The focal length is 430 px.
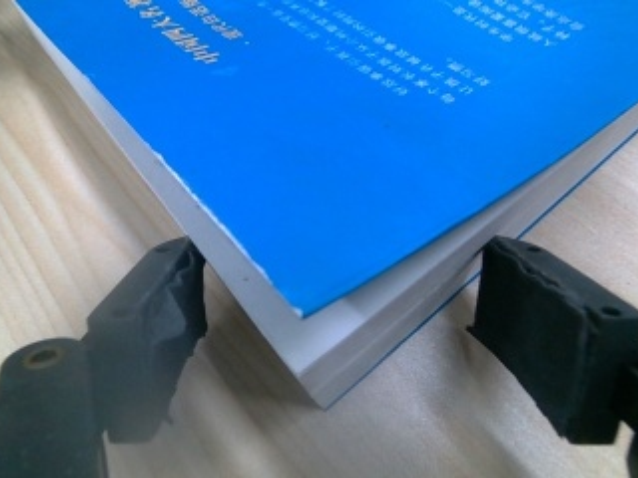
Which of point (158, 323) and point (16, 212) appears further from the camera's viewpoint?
point (16, 212)

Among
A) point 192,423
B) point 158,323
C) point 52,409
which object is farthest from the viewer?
point 192,423

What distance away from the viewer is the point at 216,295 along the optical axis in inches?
4.48

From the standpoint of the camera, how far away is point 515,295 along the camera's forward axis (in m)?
0.08

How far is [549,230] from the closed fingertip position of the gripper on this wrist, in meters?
0.06

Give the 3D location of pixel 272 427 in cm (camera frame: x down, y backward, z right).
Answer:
(4.3, -9.9, -1.1)

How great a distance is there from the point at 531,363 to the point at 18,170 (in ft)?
0.48

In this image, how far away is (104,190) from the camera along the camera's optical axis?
12.8 cm

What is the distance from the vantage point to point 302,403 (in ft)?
0.33

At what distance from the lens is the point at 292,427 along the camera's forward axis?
3.91 inches

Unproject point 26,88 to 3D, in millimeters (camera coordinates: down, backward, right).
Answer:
(-53, -147, -102)

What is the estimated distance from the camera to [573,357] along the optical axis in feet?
0.22

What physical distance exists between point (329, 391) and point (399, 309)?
2.4 centimetres

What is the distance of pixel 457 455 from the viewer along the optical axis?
9.7 centimetres

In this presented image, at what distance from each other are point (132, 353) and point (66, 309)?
2.41 inches

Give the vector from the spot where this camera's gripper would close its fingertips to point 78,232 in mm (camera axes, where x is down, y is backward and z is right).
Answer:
(-8, -9, -74)

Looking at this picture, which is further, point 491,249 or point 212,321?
point 212,321

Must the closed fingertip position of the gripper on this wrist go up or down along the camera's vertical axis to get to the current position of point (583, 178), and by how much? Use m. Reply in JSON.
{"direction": "up", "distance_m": 0.024}

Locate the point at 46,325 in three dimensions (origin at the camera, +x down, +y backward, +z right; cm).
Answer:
(2.2, -10.8, -7.0)

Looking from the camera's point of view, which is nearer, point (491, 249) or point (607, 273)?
point (491, 249)

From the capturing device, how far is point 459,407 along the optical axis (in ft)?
0.34

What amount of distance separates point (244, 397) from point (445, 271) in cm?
5.6

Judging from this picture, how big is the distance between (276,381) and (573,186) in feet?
0.33

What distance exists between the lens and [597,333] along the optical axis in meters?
0.06

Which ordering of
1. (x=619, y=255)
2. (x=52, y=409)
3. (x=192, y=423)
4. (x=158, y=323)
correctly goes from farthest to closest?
(x=619, y=255) → (x=192, y=423) → (x=158, y=323) → (x=52, y=409)

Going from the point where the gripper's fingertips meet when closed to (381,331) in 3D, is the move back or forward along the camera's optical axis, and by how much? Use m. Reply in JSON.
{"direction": "back", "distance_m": 0.023}

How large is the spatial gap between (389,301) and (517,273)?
23mm
